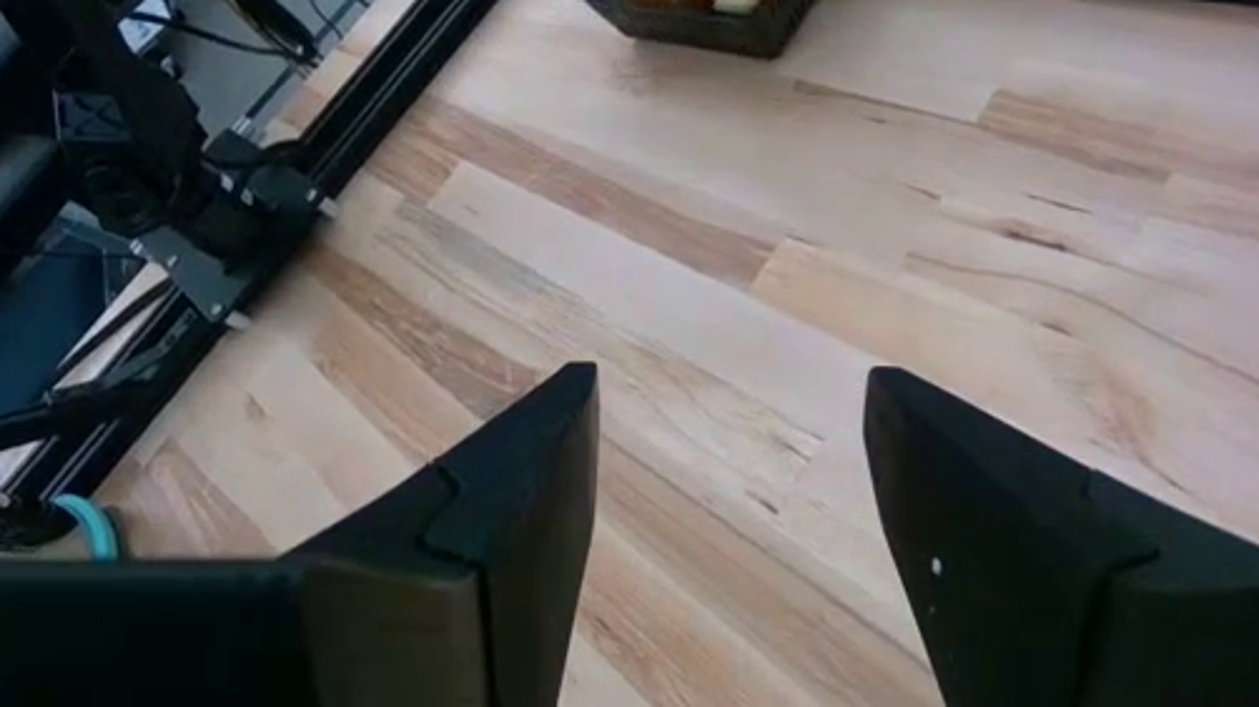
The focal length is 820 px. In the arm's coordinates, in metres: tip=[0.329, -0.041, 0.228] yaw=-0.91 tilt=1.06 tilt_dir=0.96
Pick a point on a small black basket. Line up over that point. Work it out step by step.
Small black basket: pixel (753, 33)
Spot straight below the gripper: (1016, 677)
Gap right in the picture ≈ -0.060 m
Gap up in the picture ≈ 0.347 m
Picture right, in the arm's axes = (cos(yaw), sin(yaw)) = (cos(-0.91), sin(-0.91)) = (0.614, -0.790)
Picture up, in the arm's axes = (-sin(yaw), cos(yaw)) = (0.790, 0.614)
Move = gap right × picture right + gap up × picture up = -0.060 × (0.614, -0.790) + 0.347 × (0.790, 0.614) = (0.237, 0.260) m
New position = tip + move = (0.329, -0.041) + (0.237, 0.260) = (0.566, 0.219) m
Distance to move = √(0.237² + 0.260²) = 0.352 m
Lined up already (within 0.02 m)? 0.352 ≥ 0.02, so no
